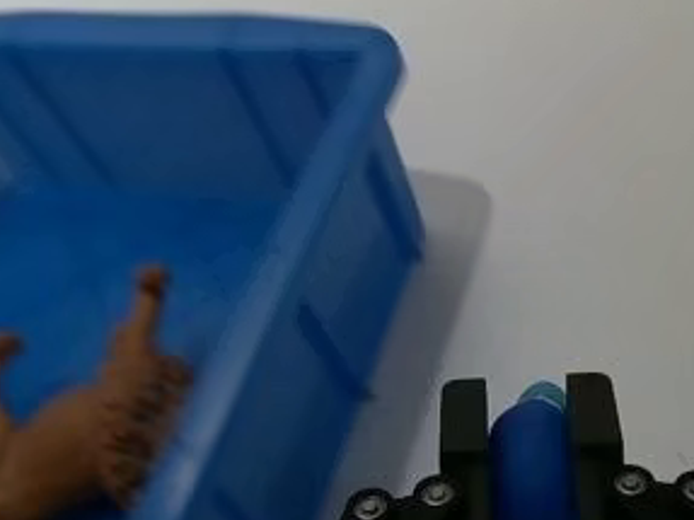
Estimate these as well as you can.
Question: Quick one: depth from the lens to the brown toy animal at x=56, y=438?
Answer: Approx. 25.2 centimetres

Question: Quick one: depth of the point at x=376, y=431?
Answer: Approx. 26.1 centimetres

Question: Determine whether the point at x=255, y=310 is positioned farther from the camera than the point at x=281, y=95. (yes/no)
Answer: No

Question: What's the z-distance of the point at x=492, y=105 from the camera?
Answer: Approx. 32.4 centimetres

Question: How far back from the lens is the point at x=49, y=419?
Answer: Approx. 25.5 centimetres

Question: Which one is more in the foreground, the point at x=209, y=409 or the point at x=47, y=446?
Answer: The point at x=209, y=409

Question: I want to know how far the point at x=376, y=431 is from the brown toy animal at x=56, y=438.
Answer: Approx. 7.9 centimetres

